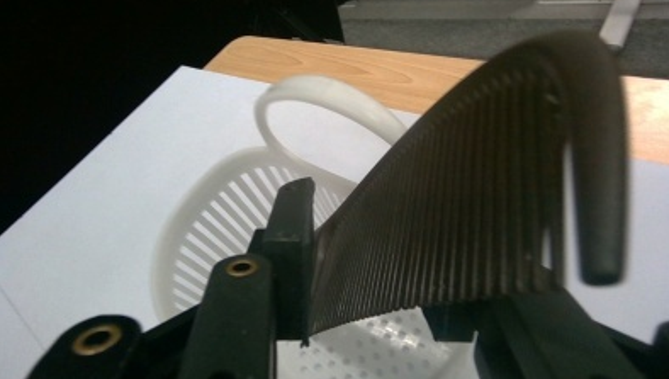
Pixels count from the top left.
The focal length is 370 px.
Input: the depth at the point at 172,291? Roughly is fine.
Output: about 16 cm
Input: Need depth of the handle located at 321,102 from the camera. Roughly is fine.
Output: about 12 cm
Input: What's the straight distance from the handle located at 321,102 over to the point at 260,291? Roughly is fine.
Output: about 7 cm
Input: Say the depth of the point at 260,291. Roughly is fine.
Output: about 7 cm
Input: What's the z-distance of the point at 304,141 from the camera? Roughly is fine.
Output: about 32 cm
